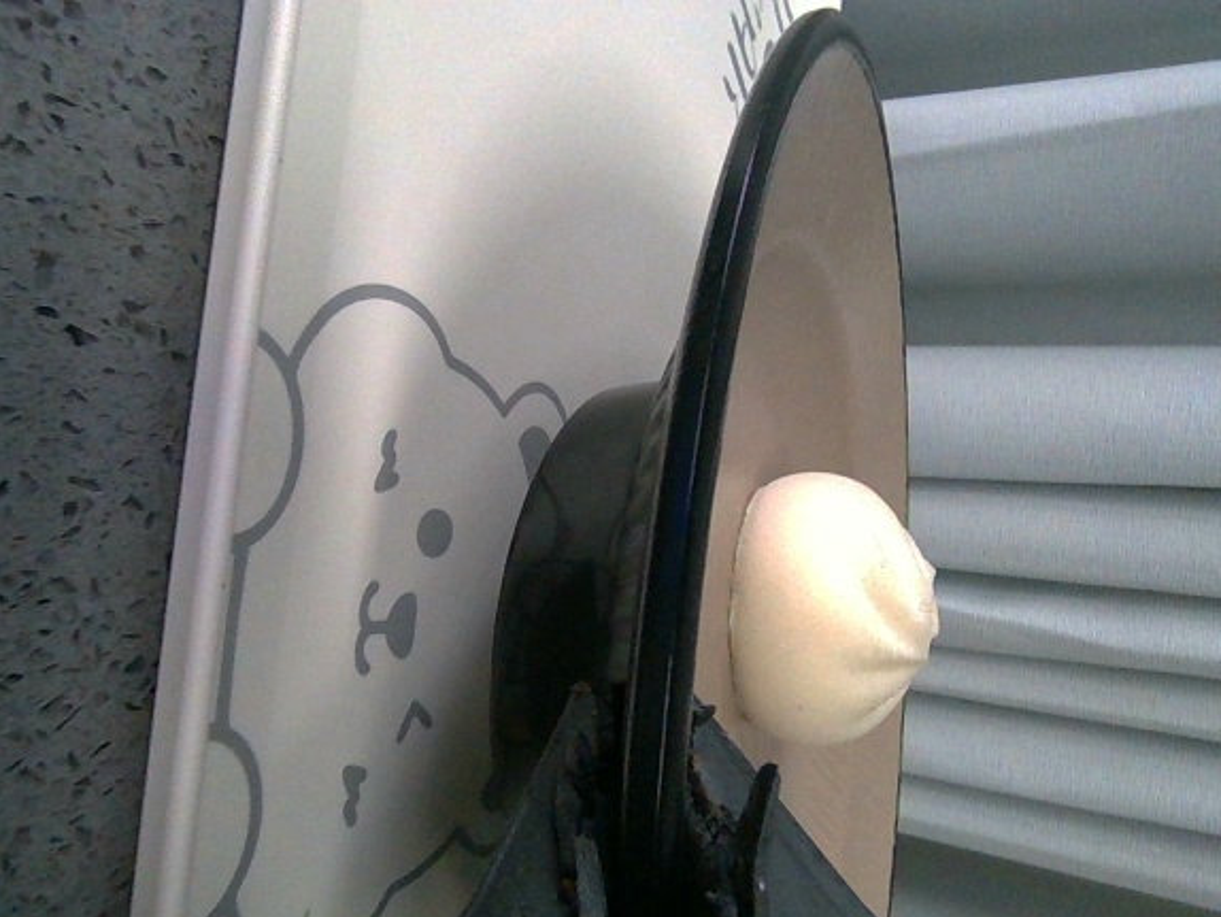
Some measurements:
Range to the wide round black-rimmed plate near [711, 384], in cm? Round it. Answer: about 8 centimeters
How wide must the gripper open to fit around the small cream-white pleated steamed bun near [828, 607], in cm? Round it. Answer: about 4 centimeters
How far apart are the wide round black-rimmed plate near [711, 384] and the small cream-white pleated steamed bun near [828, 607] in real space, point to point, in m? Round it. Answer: about 0.10 meters
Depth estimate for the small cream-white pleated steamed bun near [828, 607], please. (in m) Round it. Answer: about 0.16 meters
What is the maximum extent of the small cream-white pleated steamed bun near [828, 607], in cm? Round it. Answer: about 6 centimeters
